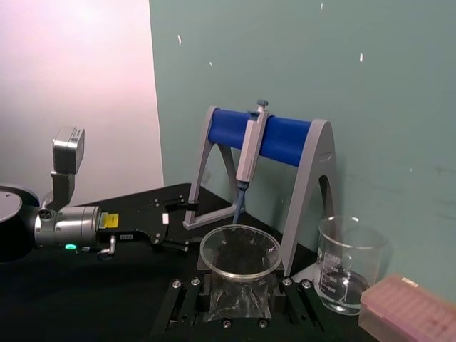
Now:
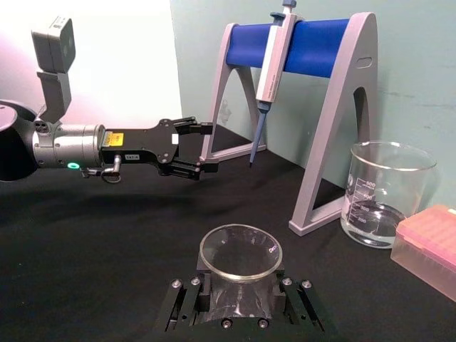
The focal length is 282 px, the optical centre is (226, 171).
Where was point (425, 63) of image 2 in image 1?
[372, 155]
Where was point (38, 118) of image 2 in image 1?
[43, 207]
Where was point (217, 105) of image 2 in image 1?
[200, 175]
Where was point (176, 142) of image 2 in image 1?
[166, 221]
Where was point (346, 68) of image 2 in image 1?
[310, 162]
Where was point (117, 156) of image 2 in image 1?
[113, 237]
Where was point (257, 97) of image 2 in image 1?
[237, 177]
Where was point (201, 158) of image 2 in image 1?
[185, 224]
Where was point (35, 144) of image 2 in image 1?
[37, 229]
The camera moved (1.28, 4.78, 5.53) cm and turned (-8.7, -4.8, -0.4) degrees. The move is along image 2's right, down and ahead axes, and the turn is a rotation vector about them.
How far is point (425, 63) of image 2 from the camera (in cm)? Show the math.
Match in image 1: (372, 155)
Lens distortion: small
With the camera's turn undone = (372, 155) rotated by (8.7, 4.8, 0.4) degrees = (407, 111)
Parallax in y = 111 - 63 = 48 px
Pixels from centre = 111 - 171 = -60 px
Depth = (focal length · move down - pixels from centre · move ahead) / parallax = (282 · 4.78 - (-60) · 5.53) / 48 = (1347.96 - (-331.8)) / 48 = 1679.76 / 48 = 35.0 cm
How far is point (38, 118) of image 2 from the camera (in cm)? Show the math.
Match in image 1: (43, 207)
Lens distortion: small
With the camera's turn undone = (43, 207) rotated by (8.7, 4.8, 0.4) degrees = (76, 162)
Parallax in y = 162 - 118 = 44 px
Pixels from centre = 162 - 171 = -9 px
Depth = (focal length · move down - pixels from centre · move ahead) / parallax = (282 · 4.78 - (-9) · 5.53) / 44 = (1347.96 - (-49.77)) / 44 = 1397.73 / 44 = 31.8 cm
